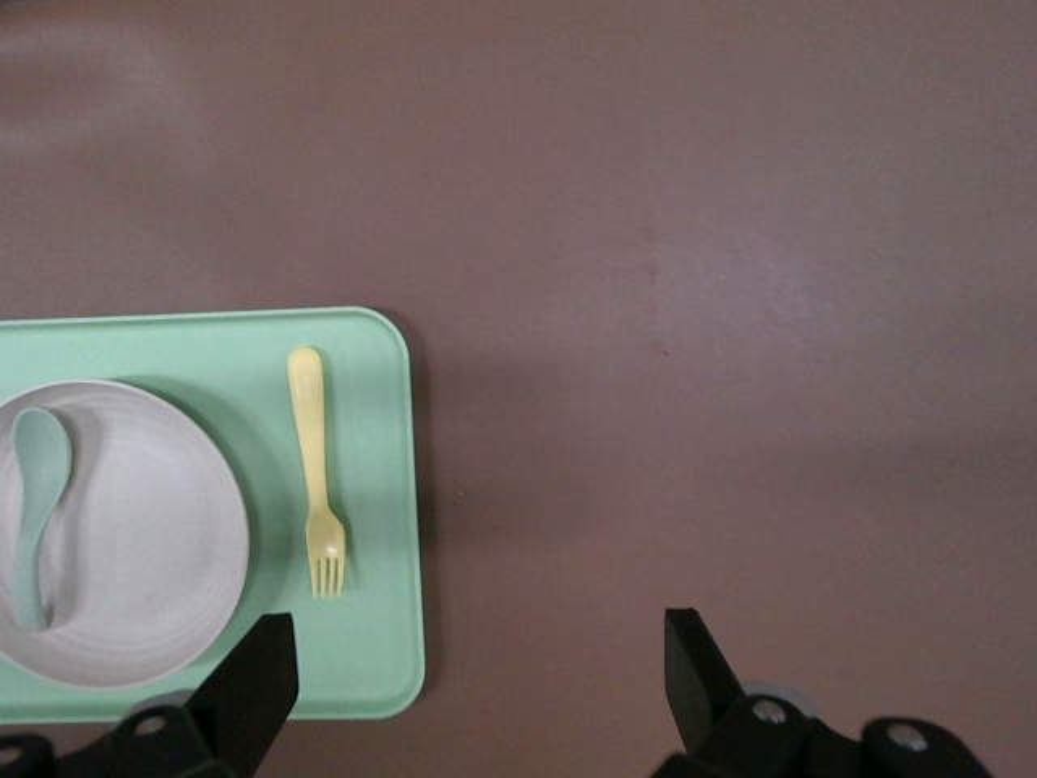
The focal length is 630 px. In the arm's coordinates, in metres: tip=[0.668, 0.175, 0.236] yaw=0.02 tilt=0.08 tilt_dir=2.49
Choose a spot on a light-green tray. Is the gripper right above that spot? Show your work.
Light-green tray: at (214, 363)
Going straight down, the gripper lands at: (524, 459)
Gap right in the picture ≈ -0.198 m
Gap up in the picture ≈ 0.064 m
Picture right, in the arm's axes = (cos(yaw), sin(yaw)) = (cos(0.02), sin(0.02)) = (1.000, 0.020)
Picture up, in the arm's axes = (-sin(yaw), cos(yaw)) = (-0.020, 1.000)
Move = gap right × picture right + gap up × picture up = -0.198 × (1.000, 0.020) + 0.064 × (-0.020, 1.000) = (-0.199, 0.060) m
Target = tip + move = (0.668, 0.175) + (-0.199, 0.060) = (0.469, 0.235) m
Length of the move = √((-0.199)² + 0.060²) = 0.208 m
Lined up (within 0.02 m)? 0.208 ≥ 0.02, so no
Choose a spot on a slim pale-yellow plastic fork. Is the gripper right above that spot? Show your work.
Slim pale-yellow plastic fork: at (326, 534)
Going straight down, the gripper lands at: (524, 459)
Gap right in the picture ≈ -0.128 m
Gap up in the picture ≈ -0.046 m
Picture right, in the arm's axes = (cos(yaw), sin(yaw)) = (cos(0.02), sin(0.02)) = (1.000, 0.020)
Picture up, in the arm's axes = (-sin(yaw), cos(yaw)) = (-0.020, 1.000)
Move = gap right × picture right + gap up × picture up = -0.128 × (1.000, 0.020) + (-0.046) × (-0.020, 1.000) = (-0.127, -0.049) m
Target = tip + move = (0.668, 0.175) + (-0.127, -0.049) = (0.541, 0.126) m
Length of the move = √((-0.127)² + (-0.049)²) = 0.136 m
Lined up (within 0.02 m)? 0.136 ≥ 0.02, so no
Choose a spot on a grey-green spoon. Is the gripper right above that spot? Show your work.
Grey-green spoon: at (41, 438)
Going straight down, the gripper lands at: (524, 459)
Gap right in the picture ≈ -0.302 m
Gap up in the picture ≈ 0.020 m
Picture right, in the arm's axes = (cos(yaw), sin(yaw)) = (cos(0.02), sin(0.02)) = (1.000, 0.020)
Picture up, in the arm's axes = (-sin(yaw), cos(yaw)) = (-0.020, 1.000)
Move = gap right × picture right + gap up × picture up = -0.302 × (1.000, 0.020) + 0.020 × (-0.020, 1.000) = (-0.302, 0.014) m
Target = tip + move = (0.668, 0.175) + (-0.302, 0.014) = (0.366, 0.189) m
Length of the move = √((-0.302)² + 0.014²) = 0.302 m
Lined up (within 0.02 m)? 0.302 ≥ 0.02, so no
